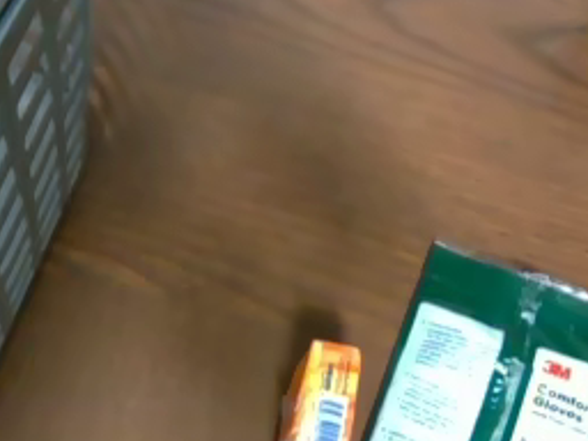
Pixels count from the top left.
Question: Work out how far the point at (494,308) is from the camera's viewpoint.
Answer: 44.3 centimetres from the camera.

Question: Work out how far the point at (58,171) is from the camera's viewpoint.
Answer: 35.2 centimetres from the camera.

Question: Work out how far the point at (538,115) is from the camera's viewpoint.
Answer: 52.1 centimetres from the camera.

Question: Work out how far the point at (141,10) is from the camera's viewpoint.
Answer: 50.8 centimetres from the camera.

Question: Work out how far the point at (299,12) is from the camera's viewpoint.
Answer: 52.7 centimetres from the camera.

